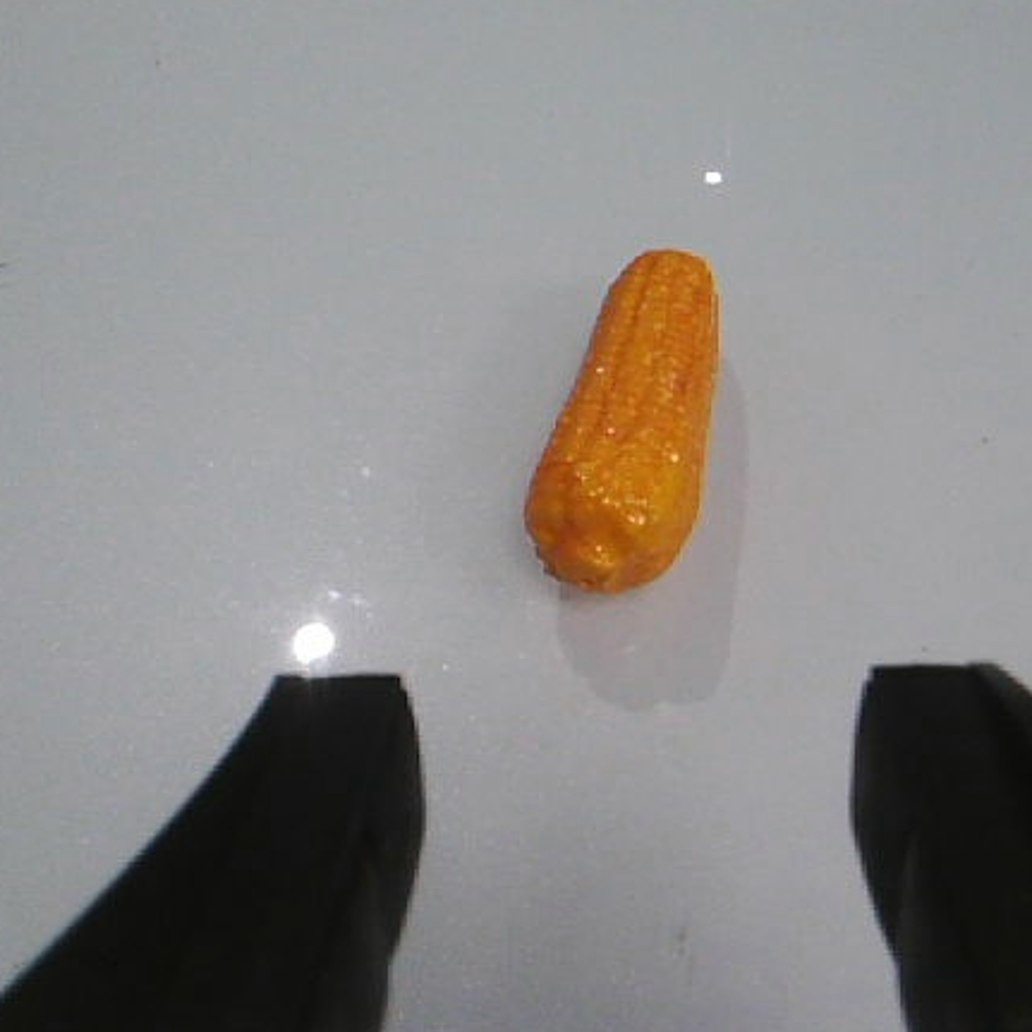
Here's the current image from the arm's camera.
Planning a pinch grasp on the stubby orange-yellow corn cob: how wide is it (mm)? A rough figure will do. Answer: 41
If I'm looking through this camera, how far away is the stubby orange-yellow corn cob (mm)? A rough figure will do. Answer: 310
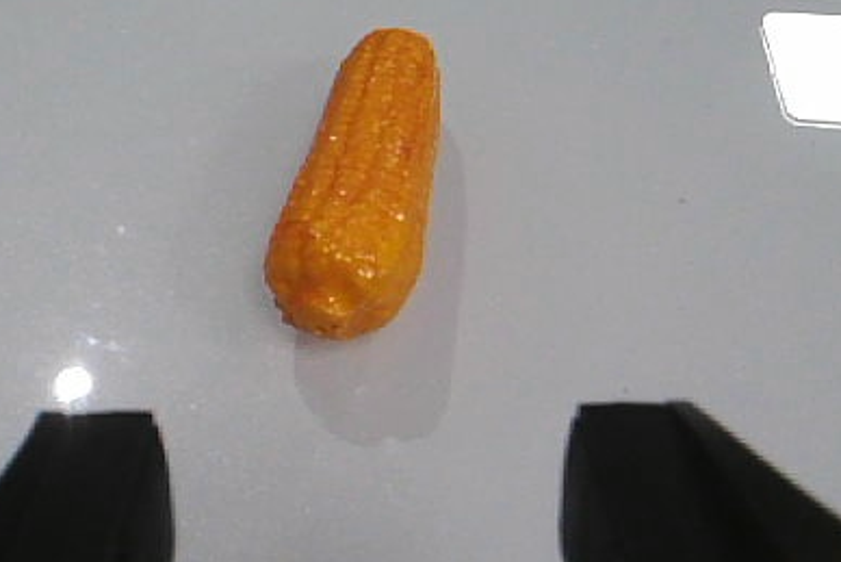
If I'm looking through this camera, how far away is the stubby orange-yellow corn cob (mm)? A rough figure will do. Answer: 311
